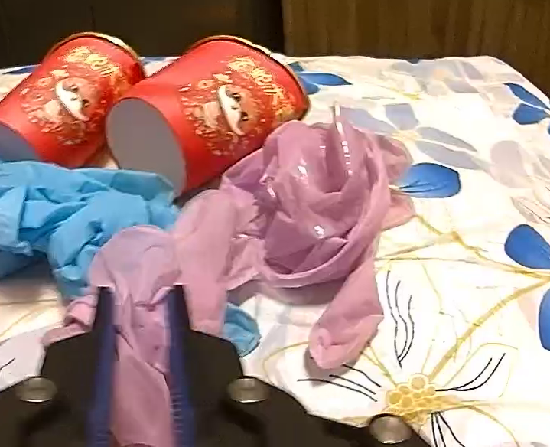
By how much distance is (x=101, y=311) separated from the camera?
0.104 m

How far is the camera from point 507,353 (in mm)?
149

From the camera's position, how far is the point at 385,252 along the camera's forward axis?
187 millimetres

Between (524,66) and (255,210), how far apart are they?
73.8 centimetres

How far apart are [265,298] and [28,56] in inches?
45.34

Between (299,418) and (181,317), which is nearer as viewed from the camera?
(299,418)

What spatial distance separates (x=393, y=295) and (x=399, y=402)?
4.4cm

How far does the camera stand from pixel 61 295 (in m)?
0.162

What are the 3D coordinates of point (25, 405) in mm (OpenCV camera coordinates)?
(-41, 33, 68)

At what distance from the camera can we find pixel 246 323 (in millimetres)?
149

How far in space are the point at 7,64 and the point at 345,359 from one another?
1302 mm

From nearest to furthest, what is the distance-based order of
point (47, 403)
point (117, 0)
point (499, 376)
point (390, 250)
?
point (47, 403), point (499, 376), point (390, 250), point (117, 0)

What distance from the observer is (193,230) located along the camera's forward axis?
0.475ft

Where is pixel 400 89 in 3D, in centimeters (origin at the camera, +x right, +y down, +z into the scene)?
(10.7, -10.4, 36.2)

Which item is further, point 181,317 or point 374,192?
point 374,192

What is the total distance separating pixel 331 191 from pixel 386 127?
14.7 centimetres

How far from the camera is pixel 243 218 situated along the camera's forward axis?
0.169m

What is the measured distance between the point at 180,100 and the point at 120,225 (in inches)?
2.56

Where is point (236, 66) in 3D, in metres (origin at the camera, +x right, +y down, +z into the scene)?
(-0.016, -0.075, 0.217)

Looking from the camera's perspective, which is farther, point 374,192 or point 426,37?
point 426,37

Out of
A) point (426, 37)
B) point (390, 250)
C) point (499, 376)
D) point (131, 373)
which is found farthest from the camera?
point (426, 37)

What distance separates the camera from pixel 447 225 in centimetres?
20.2

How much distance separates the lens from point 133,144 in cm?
19.8
